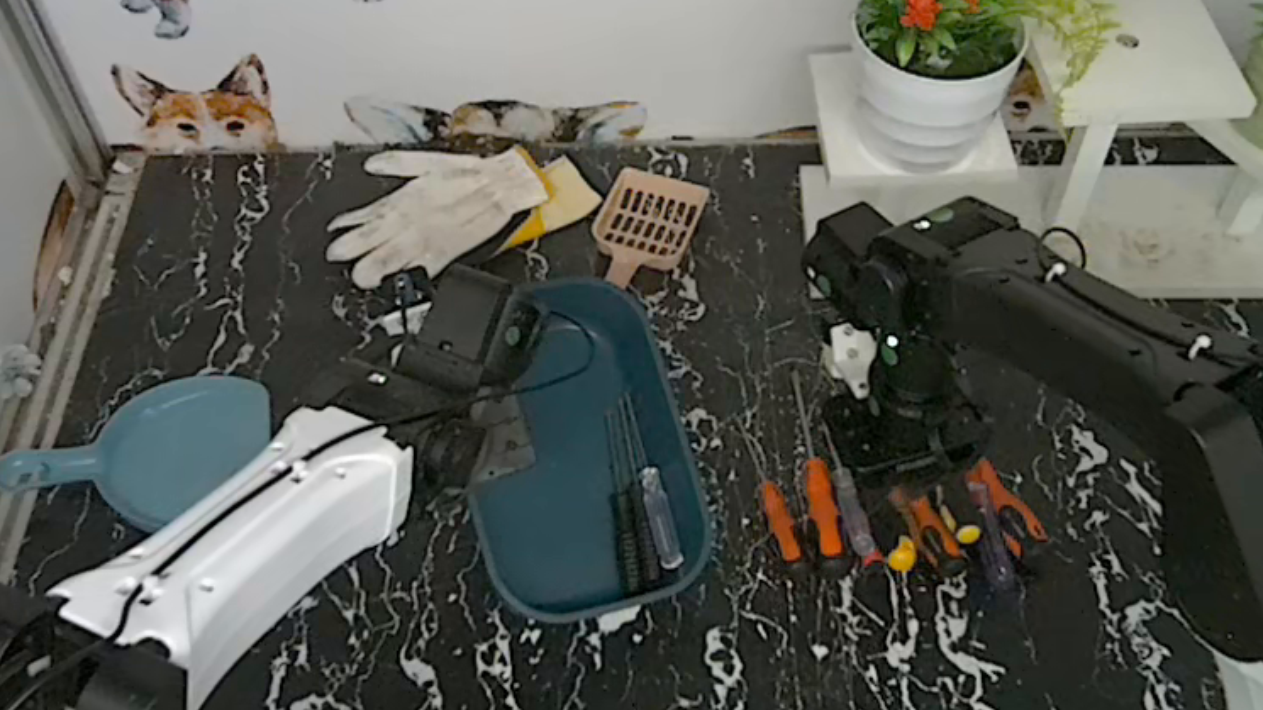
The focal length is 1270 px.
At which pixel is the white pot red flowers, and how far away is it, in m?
(938, 44), 0.889 m
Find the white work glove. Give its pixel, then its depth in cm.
(453, 197), 117.6 cm
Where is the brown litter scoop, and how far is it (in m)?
(655, 222), 1.182 m
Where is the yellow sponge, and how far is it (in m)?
(565, 192), 1.192 m
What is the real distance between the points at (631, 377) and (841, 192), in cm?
32.8
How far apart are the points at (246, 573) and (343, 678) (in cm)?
42.5
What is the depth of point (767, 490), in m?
0.98
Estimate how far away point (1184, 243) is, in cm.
114.8
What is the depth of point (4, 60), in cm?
113.1
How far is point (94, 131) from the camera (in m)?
1.24
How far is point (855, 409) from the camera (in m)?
0.88
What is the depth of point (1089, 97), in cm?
94.7
